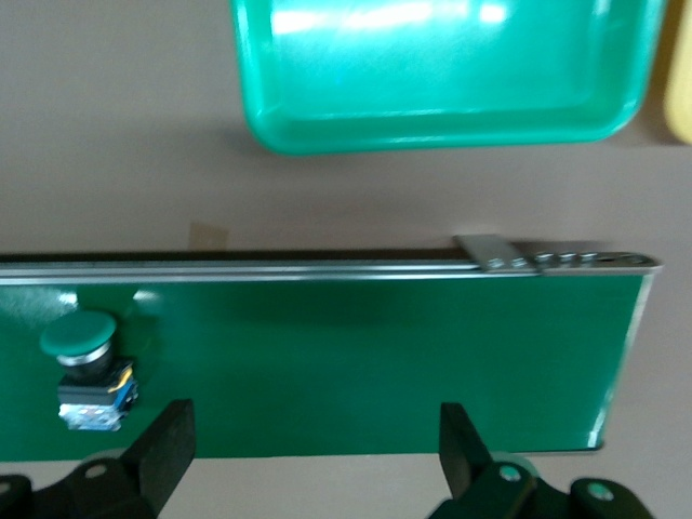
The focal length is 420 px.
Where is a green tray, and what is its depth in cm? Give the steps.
Pixel: (342, 75)
Edges: (241, 76), (648, 76)
Size in the image = 648 - 241 = 407 px
True size ≈ 25.2 cm
Depth = focal length * true size / size in the image = 420 * 25.2 / 407 = 26.0 cm
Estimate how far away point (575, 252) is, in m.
0.329
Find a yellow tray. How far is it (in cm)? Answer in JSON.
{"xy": [676, 78], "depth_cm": 25.5}
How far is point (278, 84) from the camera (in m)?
0.277
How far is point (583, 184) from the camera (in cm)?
30.8
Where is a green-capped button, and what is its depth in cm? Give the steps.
Pixel: (78, 332)
Edges: (42, 333), (112, 333)
Size in the image = 112 - 42 = 70 px
True size ≈ 4.3 cm
Depth = focal length * true size / size in the image = 420 * 4.3 / 70 = 25.8 cm
